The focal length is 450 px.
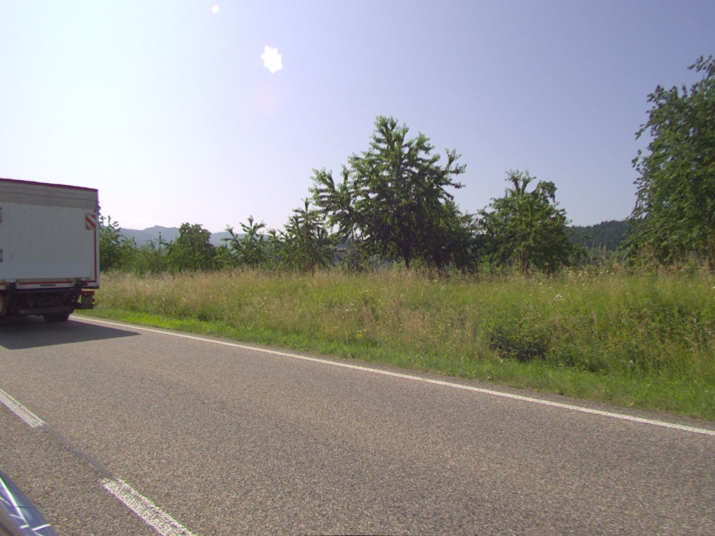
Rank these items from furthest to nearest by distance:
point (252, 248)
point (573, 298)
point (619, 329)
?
point (252, 248) > point (573, 298) > point (619, 329)

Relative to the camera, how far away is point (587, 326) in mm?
7931

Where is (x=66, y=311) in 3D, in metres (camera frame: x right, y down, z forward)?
(-7.33, 1.08, 11.27)

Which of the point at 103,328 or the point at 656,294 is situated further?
the point at 103,328

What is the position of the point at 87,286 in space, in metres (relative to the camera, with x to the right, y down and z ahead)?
(-6.75, 0.45, 11.18)

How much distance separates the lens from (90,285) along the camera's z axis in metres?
11.1

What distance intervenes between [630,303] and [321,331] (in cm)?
592

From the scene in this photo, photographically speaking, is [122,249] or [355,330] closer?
[355,330]

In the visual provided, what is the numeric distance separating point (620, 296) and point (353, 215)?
12840 mm

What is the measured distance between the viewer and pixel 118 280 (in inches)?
454

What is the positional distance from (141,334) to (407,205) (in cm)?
1103

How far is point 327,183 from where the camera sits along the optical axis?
65.6 feet

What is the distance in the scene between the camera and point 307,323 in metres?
10.6

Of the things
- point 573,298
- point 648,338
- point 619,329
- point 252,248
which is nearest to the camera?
point 648,338

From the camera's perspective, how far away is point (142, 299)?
1809cm

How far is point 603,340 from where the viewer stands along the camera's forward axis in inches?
288

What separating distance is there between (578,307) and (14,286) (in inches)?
472

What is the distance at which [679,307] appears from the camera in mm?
7412

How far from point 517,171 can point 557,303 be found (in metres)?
11.0

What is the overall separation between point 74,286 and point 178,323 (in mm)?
3120

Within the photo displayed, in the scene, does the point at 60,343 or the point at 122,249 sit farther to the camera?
the point at 122,249

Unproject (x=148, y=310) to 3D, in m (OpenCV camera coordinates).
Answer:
(-8.00, 1.59, 17.12)

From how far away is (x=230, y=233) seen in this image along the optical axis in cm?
3117
